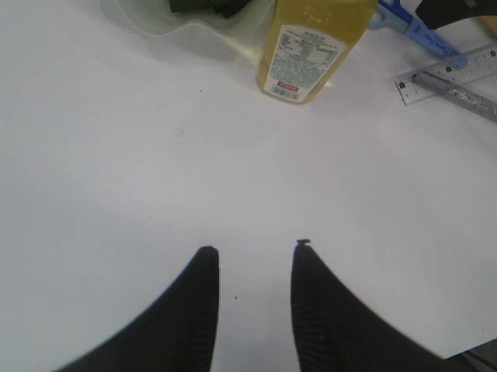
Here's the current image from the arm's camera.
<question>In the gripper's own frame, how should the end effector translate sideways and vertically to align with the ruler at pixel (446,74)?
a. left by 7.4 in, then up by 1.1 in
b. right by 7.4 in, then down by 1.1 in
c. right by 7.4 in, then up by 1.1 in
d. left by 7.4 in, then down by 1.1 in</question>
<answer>c</answer>
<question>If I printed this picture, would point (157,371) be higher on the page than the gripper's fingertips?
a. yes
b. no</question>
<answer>b</answer>
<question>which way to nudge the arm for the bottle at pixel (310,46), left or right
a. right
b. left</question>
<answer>a</answer>
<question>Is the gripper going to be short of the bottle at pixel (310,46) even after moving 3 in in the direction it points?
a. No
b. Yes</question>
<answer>b</answer>
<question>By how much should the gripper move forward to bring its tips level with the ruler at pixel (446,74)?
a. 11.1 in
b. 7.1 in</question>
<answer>a</answer>
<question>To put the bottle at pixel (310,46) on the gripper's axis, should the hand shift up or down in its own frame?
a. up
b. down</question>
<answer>a</answer>
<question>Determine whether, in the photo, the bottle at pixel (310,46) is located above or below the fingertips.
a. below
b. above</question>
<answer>b</answer>
